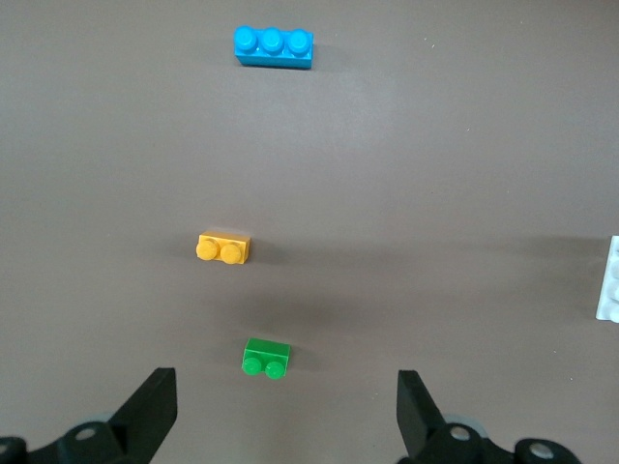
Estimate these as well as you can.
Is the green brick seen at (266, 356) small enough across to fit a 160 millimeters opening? yes
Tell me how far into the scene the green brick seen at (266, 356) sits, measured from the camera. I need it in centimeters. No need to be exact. Close to 53 centimeters.
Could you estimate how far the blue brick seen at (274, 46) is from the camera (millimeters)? Its depth is about 438 millimeters.
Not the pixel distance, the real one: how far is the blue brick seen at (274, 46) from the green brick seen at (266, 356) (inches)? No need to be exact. About 16 inches apart.
